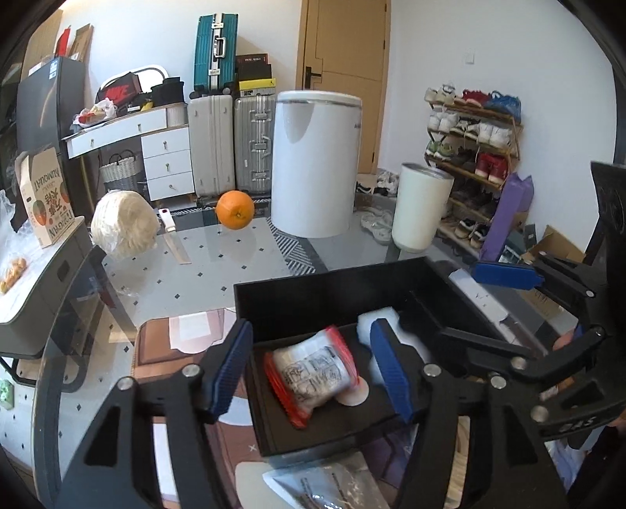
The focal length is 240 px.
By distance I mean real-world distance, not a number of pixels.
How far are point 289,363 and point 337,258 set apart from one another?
19.6 centimetres

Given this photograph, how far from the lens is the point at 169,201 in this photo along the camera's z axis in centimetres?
149.7

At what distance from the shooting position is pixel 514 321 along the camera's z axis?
0.234 meters

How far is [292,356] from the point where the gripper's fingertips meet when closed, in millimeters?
58

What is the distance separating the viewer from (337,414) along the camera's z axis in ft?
0.508

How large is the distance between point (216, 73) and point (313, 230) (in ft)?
4.876

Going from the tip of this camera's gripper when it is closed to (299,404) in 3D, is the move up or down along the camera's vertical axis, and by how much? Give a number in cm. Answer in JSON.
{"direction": "down", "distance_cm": 6.7}

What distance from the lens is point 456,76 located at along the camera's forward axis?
45.97 inches

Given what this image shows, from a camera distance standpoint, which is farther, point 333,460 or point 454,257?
point 454,257

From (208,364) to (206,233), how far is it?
340 mm

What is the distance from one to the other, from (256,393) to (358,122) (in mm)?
355

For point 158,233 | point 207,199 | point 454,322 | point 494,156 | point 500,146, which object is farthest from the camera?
point 207,199

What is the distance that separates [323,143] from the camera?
303mm

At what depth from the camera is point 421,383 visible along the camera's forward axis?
0.223 ft

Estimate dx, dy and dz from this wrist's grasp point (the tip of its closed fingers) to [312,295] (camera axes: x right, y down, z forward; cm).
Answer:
(0.1, -0.7, 5.9)

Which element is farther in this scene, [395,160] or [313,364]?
[395,160]

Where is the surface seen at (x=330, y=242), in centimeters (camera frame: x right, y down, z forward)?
(2.9, -2.8, 37.4)

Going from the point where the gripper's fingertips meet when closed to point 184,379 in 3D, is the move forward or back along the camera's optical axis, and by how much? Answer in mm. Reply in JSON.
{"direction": "back", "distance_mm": 65}

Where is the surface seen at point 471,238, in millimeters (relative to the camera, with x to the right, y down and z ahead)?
(1033, -140, 1308)

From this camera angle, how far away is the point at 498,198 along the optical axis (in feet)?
3.774

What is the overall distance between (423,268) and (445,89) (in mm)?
1665

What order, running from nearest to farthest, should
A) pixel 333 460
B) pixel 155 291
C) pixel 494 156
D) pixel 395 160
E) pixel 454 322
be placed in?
pixel 333 460, pixel 454 322, pixel 155 291, pixel 494 156, pixel 395 160

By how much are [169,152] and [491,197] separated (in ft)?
7.028

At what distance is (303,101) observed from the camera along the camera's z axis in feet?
0.886

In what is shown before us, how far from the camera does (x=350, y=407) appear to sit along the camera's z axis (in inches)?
6.28

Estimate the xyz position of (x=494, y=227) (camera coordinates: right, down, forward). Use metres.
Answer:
(1.042, -0.188, 1.073)

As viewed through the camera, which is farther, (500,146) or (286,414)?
(500,146)
